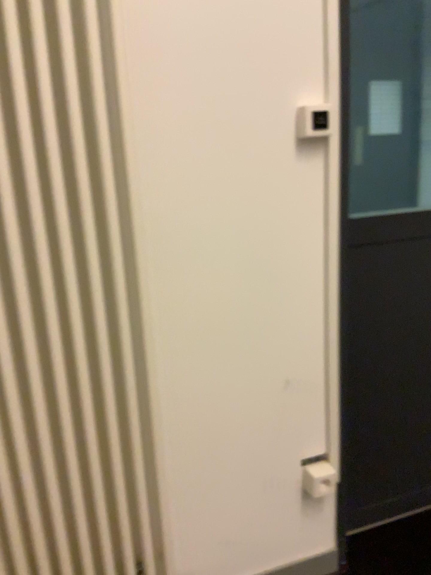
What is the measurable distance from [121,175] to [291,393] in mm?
721

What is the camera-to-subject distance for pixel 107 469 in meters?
1.10

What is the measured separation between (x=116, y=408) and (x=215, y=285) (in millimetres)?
366

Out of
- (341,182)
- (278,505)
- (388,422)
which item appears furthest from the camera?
(388,422)

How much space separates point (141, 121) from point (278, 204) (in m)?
0.38

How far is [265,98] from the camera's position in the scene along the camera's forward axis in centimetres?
111

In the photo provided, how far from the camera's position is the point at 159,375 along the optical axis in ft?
3.83

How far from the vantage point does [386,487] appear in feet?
5.36

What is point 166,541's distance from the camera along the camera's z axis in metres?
1.25

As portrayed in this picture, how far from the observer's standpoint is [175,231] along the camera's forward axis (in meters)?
1.11

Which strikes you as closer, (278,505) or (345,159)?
(345,159)

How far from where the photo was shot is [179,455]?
123cm

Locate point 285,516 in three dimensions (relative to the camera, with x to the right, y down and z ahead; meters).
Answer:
(0.20, 0.67, 1.38)

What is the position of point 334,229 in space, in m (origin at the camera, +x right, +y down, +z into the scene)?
(0.31, -0.14, 1.27)

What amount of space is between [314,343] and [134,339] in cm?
49

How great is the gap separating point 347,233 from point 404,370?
0.52 m

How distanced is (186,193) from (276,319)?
0.39m

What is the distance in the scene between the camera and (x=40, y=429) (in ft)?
3.38

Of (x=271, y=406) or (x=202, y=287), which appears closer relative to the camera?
(x=202, y=287)

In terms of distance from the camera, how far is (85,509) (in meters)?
1.08

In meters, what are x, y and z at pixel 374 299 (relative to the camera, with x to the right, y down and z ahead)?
(0.48, 0.05, 1.47)

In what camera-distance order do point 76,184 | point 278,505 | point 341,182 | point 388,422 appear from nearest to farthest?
point 76,184
point 341,182
point 278,505
point 388,422

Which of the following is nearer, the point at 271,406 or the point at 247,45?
the point at 247,45
